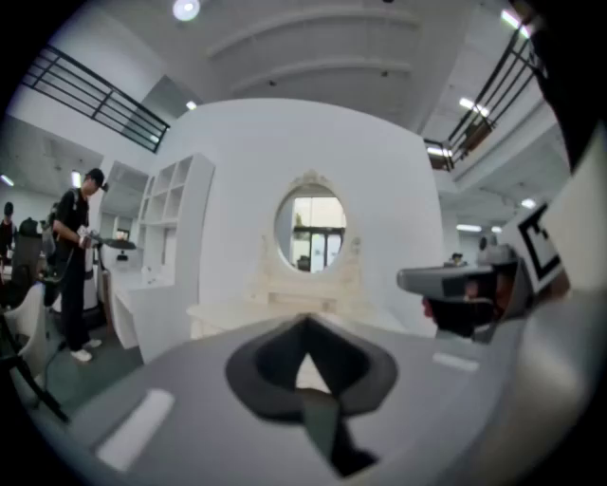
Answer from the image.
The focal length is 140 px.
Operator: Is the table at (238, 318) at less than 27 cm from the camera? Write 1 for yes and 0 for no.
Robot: 0
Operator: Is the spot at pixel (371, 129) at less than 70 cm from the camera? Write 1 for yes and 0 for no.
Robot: 0
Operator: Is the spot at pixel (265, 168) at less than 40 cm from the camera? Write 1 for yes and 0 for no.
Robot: 0
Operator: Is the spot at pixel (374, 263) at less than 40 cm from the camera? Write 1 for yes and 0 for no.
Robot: 0
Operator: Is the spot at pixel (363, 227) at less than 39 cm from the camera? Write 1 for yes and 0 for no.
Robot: 0
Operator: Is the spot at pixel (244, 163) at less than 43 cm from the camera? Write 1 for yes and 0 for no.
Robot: 0
